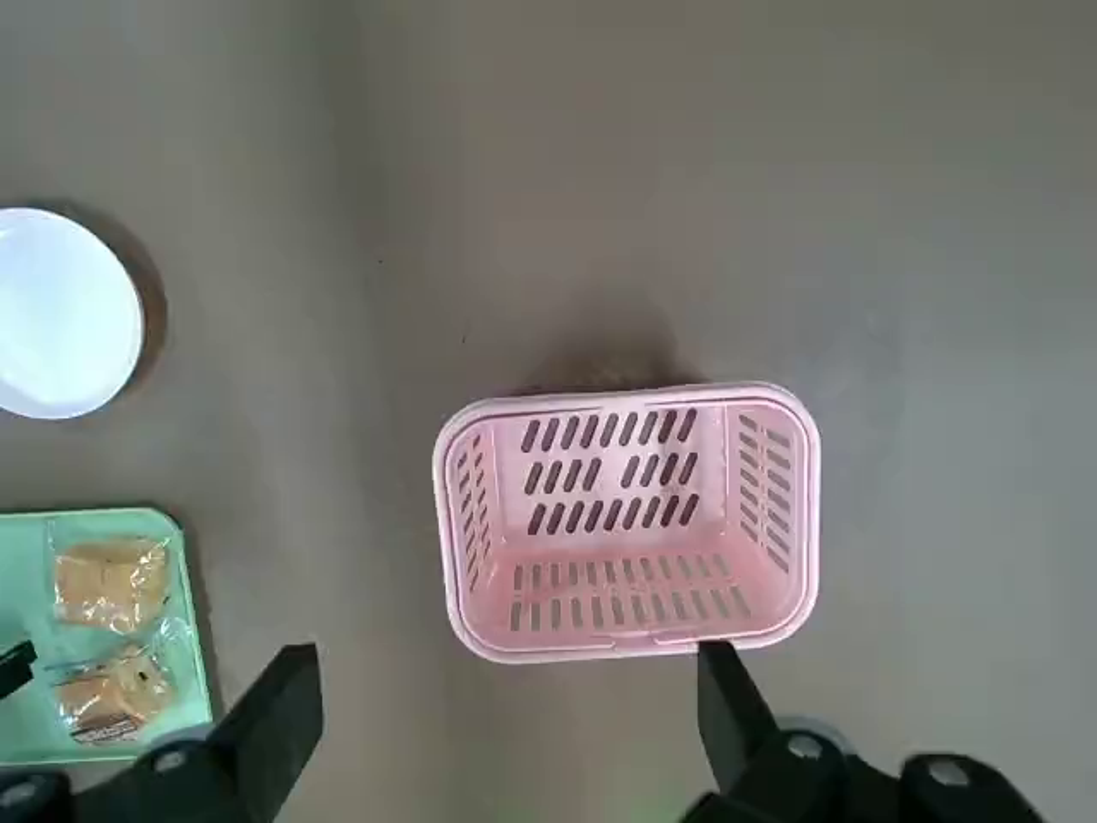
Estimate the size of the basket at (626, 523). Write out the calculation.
Physical size: about 27.0 cm
Opposite edges: (441, 535), (817, 511)
Size in pixels = sqrt((817 - 441)^2 + (535 - 511)^2) = 377 px
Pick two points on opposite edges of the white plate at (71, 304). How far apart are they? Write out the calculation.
Physical size: about 17.4 cm
Opposite edges: (71, 220), (71, 417)
Size in pixels = 417 - 220 = 197 px
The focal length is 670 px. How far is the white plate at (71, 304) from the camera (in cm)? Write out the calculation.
Distance = focal length * physical size / size in pixels = 670 * 17.4 / 197 = 59.2 cm
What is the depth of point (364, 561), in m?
0.640
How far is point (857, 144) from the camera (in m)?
0.559
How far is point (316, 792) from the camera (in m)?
0.692
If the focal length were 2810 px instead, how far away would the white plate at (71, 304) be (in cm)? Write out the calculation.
Distance = focal length * physical size / size in pixels = 2810 * 17.4 / 197 = 248.2 cm
